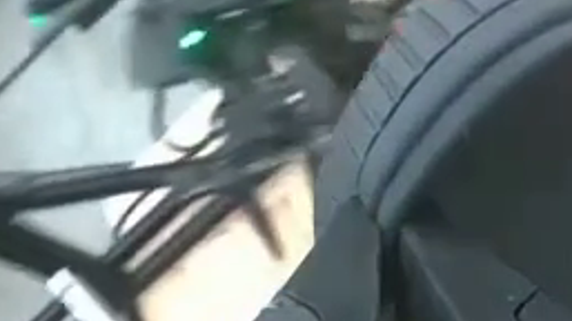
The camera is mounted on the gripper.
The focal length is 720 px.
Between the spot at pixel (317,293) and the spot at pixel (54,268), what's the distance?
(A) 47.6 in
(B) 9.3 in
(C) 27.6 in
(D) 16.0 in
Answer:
(C) 27.6 in
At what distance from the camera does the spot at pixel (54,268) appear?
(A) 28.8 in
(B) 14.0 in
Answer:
(A) 28.8 in
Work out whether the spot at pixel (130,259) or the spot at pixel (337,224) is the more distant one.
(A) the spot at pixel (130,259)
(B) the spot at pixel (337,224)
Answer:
(A) the spot at pixel (130,259)
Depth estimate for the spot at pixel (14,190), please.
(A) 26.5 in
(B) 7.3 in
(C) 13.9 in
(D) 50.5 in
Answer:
(A) 26.5 in
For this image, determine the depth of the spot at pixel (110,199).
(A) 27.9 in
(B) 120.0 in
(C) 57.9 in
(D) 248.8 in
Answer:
(A) 27.9 in
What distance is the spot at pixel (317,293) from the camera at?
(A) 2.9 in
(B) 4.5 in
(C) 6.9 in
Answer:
(A) 2.9 in
